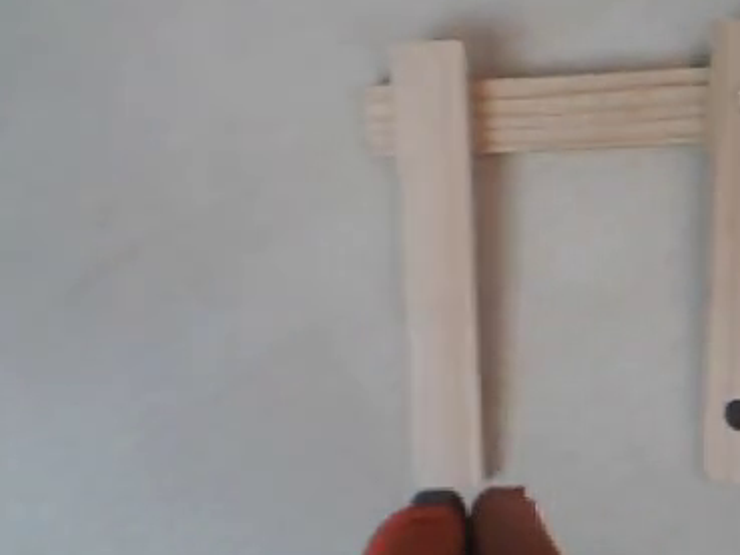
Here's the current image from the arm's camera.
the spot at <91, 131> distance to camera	10 in
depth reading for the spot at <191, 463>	10 in
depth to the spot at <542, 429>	9 in
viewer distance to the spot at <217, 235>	10 in
